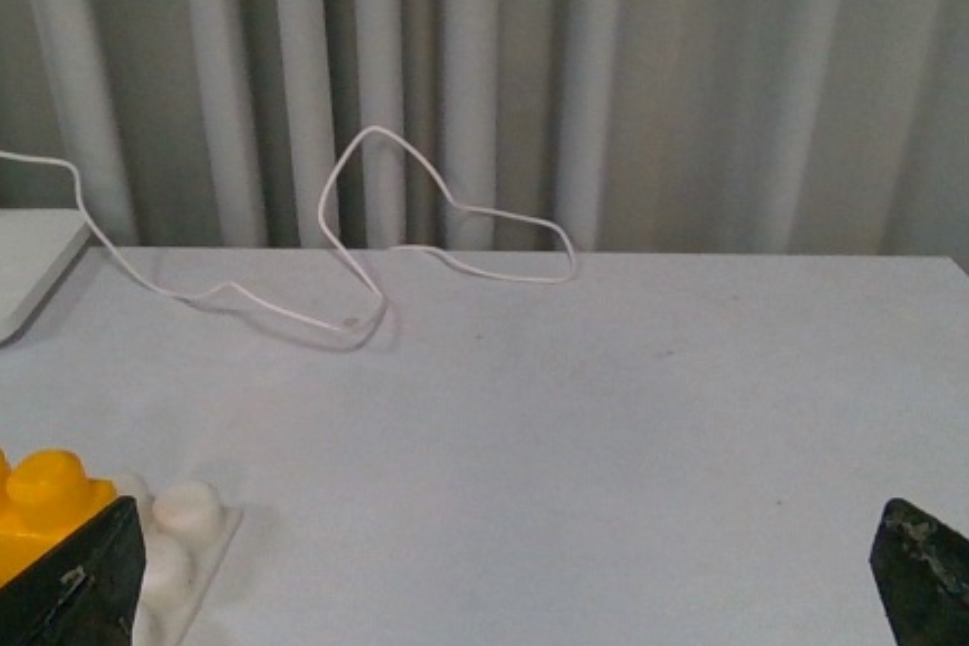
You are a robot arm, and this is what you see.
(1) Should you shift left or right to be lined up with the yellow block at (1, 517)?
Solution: left
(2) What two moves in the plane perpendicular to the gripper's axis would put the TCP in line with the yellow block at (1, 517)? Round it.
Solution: The gripper should go 0.15 meters to the left and 0.14 meters down.
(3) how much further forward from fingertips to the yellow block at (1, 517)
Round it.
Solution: The yellow block at (1, 517) is 0.15 meters ahead.
